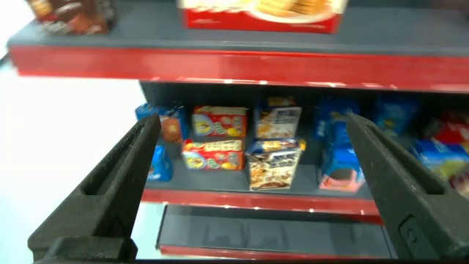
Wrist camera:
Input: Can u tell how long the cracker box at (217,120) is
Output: Around 5.8 inches, longest side.
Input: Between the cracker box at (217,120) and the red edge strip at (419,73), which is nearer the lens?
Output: It's the red edge strip.
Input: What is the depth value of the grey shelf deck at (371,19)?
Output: Estimated at 12.9 inches.
